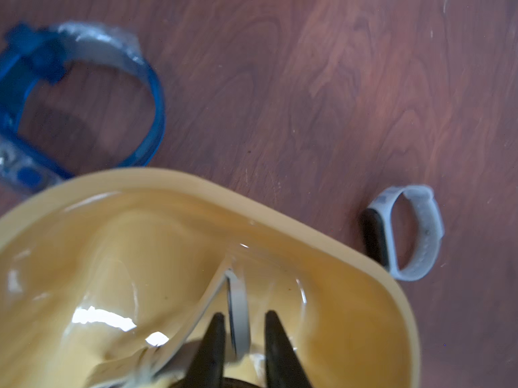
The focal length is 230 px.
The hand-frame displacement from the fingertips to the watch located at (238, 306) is 0.4 cm left, 1.2 cm up and 0.0 cm forward.
